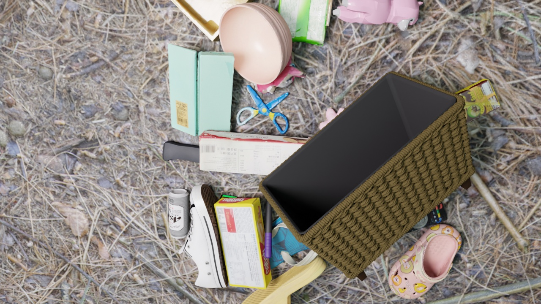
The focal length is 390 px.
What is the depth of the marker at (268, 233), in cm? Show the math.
Edges: (269, 203), (268, 258)
Actual size across the line of sight: about 12.0 cm
Size in pixels = sqrt((269 - 268)^2 + (258 - 203)^2) = 55 px
Distance from the camera = focal length * actual size / size in pixels = 390 * 12.0 / 55 = 85.1 cm
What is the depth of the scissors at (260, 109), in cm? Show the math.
Edges: (236, 114), (289, 123)
Actual size across the line of sight: about 11.0 cm
Size in pixels = sqrt((289 - 236)^2 + (123 - 114)^2) = 54 px
Distance from the camera = focal length * actual size / size in pixels = 390 * 11.0 / 54 = 79.4 cm
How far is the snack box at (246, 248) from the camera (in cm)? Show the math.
Edges: (236, 198), (250, 287)
Actual size across the line of sight: about 19.8 cm
Size in pixels = sqrt((250 - 236)^2 + (287 - 198)^2) = 90 px
Distance from the camera = focal length * actual size / size in pixels = 390 * 19.8 / 90 = 85.8 cm
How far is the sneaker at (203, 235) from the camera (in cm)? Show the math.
Edges: (194, 186), (207, 288)
Actual size across the line of sight: about 22.8 cm
Size in pixels = sqrt((207 - 194)^2 + (288 - 186)^2) = 103 px
Distance from the camera = focal length * actual size / size in pixels = 390 * 22.8 / 103 = 86.3 cm
